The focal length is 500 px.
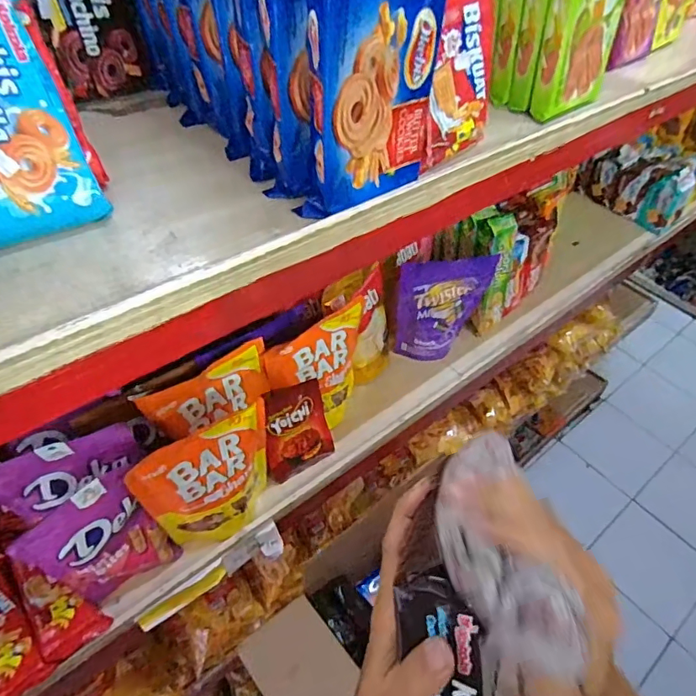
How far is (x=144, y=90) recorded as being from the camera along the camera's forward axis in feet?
1.91

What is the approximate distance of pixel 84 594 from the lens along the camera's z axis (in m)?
0.56

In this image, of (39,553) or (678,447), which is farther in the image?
(678,447)

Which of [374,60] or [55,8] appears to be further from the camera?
[55,8]

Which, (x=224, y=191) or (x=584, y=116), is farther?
(x=584, y=116)

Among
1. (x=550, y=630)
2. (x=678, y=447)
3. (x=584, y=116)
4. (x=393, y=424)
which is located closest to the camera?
(x=550, y=630)

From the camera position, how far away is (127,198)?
0.44 meters

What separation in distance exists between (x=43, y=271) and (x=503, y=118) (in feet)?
1.65

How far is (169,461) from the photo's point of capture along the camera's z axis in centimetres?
51.4

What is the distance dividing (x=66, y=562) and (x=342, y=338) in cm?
39.0

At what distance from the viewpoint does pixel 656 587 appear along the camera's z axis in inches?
56.19

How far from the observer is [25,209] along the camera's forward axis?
378 mm

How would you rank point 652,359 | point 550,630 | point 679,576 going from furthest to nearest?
point 652,359 → point 679,576 → point 550,630

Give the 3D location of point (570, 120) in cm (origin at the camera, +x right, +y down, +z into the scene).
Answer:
(26.3, -26.8, 58.3)

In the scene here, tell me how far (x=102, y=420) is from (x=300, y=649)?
52.6cm

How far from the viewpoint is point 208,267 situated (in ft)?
1.24

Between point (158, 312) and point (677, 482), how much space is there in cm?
192.2

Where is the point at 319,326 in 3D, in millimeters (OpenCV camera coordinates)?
(-35, -27, 640)

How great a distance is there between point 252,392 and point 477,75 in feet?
1.41

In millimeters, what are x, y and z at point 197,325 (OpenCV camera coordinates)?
(-126, -18, 429)

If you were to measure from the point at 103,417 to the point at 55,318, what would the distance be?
251mm

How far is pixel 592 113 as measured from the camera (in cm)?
59.1

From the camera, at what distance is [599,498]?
1722 millimetres
